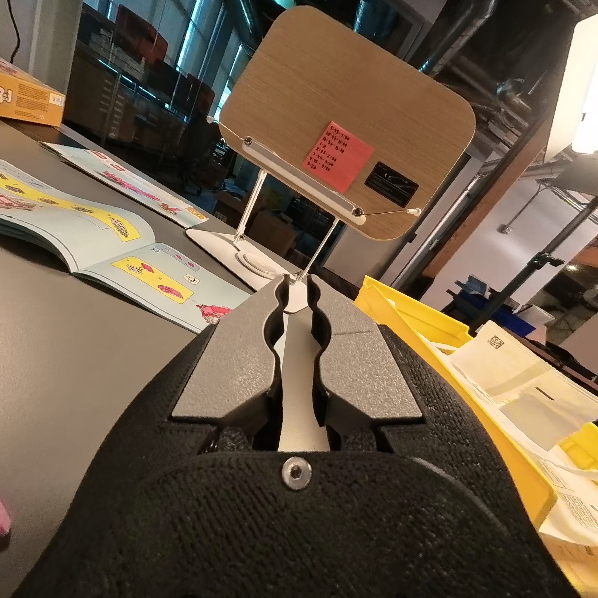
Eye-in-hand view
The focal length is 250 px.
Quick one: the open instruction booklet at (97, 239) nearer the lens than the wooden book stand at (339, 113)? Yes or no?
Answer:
Yes.
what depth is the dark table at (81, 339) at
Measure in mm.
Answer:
163 mm.
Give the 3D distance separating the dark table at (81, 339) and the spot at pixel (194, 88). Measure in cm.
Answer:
512.0 cm.
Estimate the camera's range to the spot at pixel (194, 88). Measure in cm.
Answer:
384.5 cm.
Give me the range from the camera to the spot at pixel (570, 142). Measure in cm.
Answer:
54.7 cm.
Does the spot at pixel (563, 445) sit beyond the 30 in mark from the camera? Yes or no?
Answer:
No.
